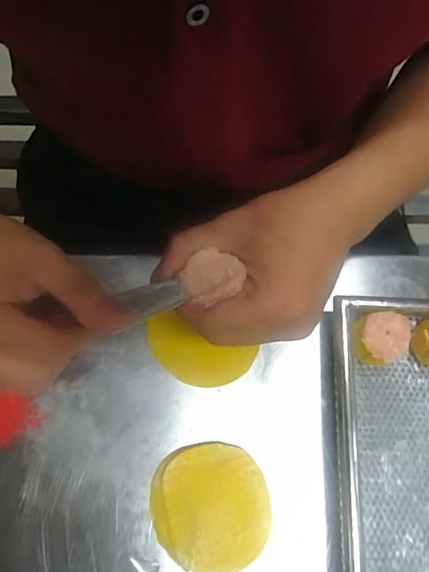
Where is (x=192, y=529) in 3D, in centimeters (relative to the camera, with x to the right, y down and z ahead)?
(-1.4, 16.1, 30.6)

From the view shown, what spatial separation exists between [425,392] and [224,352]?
0.494ft

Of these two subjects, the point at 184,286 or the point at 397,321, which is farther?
the point at 397,321

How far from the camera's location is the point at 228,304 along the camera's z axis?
0.238 meters

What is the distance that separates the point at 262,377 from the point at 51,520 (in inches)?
7.03

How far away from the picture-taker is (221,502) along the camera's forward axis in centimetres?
31.1

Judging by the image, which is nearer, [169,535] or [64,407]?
[169,535]

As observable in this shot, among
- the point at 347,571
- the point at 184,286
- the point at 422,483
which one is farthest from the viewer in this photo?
the point at 422,483

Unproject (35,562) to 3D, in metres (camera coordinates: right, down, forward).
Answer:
(-0.121, 0.187, 0.315)

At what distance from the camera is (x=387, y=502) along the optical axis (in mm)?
312

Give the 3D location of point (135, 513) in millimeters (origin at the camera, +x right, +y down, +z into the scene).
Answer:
(-57, 164, 334)

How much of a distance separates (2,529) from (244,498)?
169mm

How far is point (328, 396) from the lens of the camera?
35.6 centimetres

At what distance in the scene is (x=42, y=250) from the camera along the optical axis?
25.5 cm

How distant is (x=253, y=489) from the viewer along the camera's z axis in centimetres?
31.4

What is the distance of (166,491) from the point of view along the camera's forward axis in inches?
12.41

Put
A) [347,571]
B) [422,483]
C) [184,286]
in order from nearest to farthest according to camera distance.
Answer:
1. [184,286]
2. [347,571]
3. [422,483]

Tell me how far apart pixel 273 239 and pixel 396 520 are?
212 mm

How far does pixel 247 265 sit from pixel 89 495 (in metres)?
0.210

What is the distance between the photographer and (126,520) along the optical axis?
331 mm

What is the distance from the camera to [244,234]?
256 mm

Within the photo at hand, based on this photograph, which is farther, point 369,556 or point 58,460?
point 58,460

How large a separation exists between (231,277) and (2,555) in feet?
0.830
